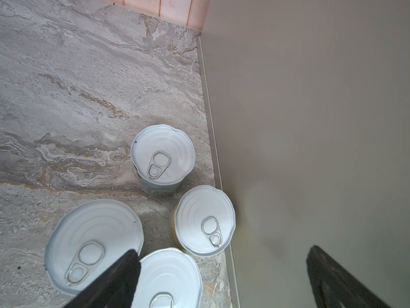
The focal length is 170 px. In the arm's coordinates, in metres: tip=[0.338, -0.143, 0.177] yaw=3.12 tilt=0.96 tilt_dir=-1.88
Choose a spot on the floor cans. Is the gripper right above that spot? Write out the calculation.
Floor cans: at (162, 157)
Going straight down, the gripper lands at: (184, 253)
Error right in the image ≈ -0.034 m
Error up in the image ≈ 0.097 m
Image right, in the arm's axes = (cos(yaw), sin(yaw)) = (cos(3.12), sin(3.12)) = (-1.000, 0.022)
Image up, in the arm's axes = (-sin(yaw), cos(yaw)) = (-0.022, -1.000)
Move = error right × image right + error up × image up = -0.034 × (-1.000, 0.022) + 0.097 × (-0.022, -1.000) = (0.032, -0.098) m
New position = tip + move = (0.338, -0.143) + (0.032, -0.098) = (0.370, -0.241) m
Length of the move = √(0.032² + (-0.098)²) = 0.103 m
Lined up (within 0.02 m)? 0.103 ≥ 0.02, so no
